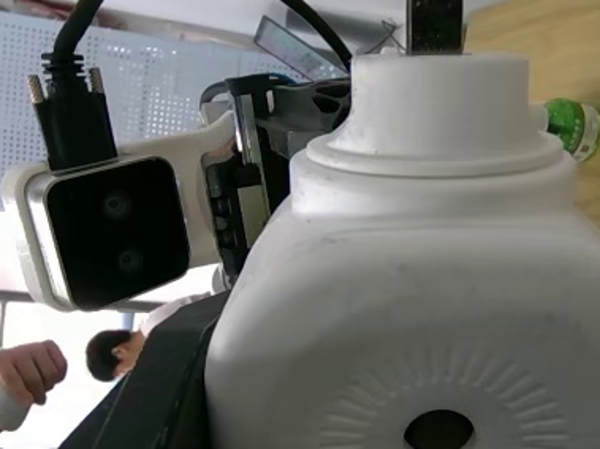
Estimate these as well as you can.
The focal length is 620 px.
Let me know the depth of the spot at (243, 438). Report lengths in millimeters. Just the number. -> 73
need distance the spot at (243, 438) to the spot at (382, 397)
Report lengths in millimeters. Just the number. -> 17
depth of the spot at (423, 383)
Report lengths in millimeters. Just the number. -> 69
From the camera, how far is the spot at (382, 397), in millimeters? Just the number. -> 70
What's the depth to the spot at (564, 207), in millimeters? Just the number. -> 73
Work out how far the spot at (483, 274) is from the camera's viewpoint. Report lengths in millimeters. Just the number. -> 65
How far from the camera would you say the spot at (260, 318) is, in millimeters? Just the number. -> 69
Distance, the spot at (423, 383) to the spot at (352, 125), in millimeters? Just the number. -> 32
